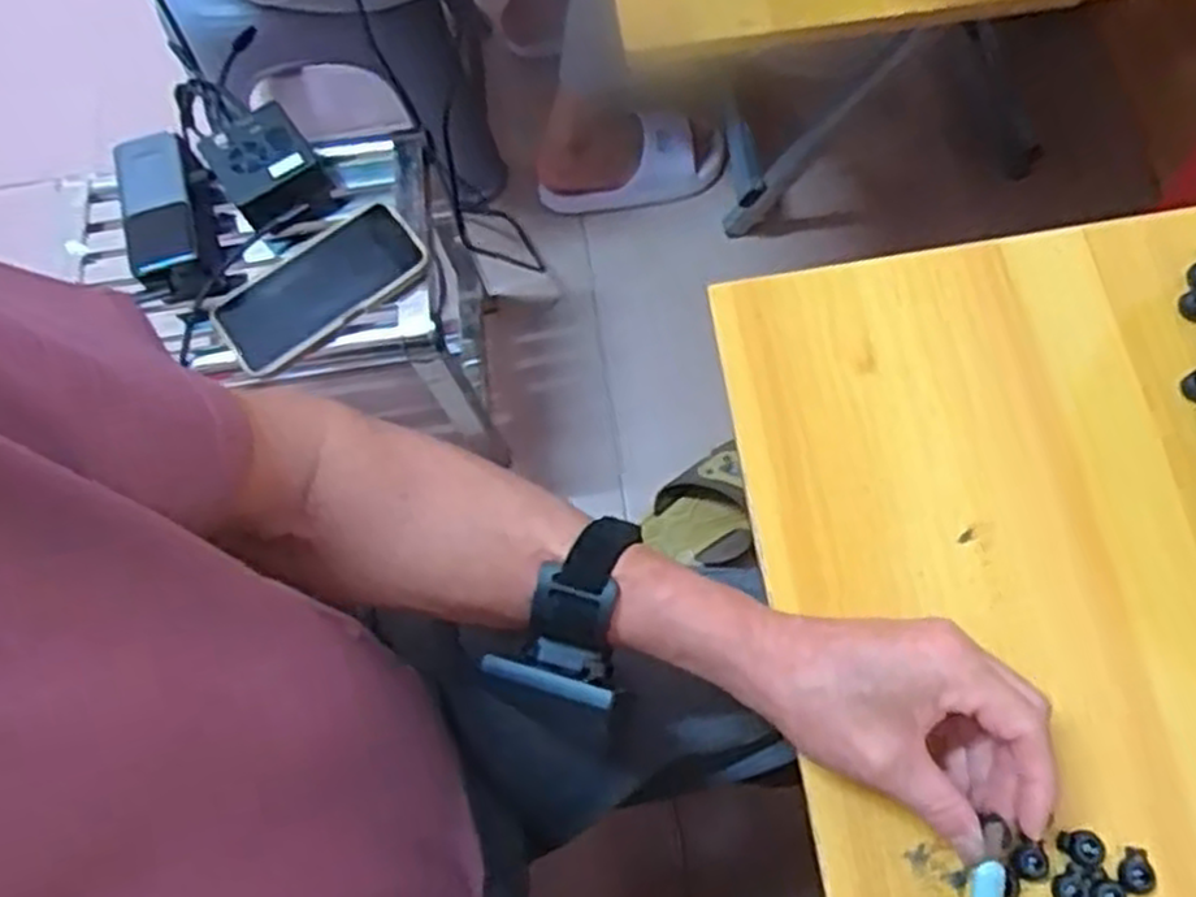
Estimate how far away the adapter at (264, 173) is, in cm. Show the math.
Edge pixels: (265, 103), (321, 205)
True span across the line of sight ≈ 9.4 cm
Span in the image = √((321 - 265)² + (205 - 103)²) = 116 px
Focal length ≈ 940 px
Depth = focal length × true span / span in the image = 940 × 9.4 / 116 = 76.2 cm
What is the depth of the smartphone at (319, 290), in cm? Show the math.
Edge pixels: (232, 347), (411, 230)
True span across the line of sight ≈ 17.2 cm
Span in the image = √((411 - 232)² + (347 - 230)²) = 214 px
Depth = focal length × true span / span in the image = 940 × 17.2 / 214 = 75.6 cm
